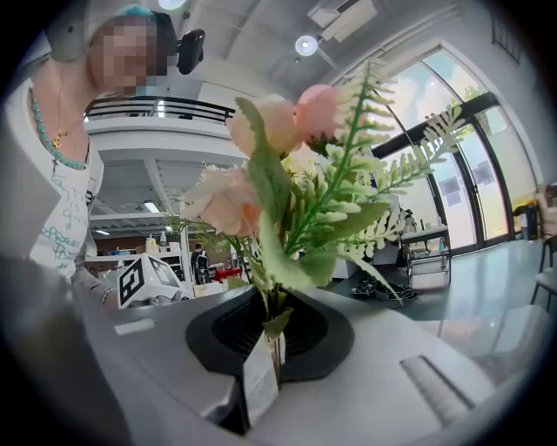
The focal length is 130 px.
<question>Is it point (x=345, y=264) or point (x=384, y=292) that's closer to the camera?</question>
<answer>point (x=384, y=292)</answer>
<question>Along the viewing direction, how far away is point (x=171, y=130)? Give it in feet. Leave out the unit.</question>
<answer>4.1</answer>
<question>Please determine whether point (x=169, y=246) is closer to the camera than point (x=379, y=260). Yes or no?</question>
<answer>Yes</answer>
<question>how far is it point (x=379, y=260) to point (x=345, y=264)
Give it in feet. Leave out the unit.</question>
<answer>2.5</answer>
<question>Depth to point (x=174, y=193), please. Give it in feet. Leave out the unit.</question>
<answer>9.2</answer>
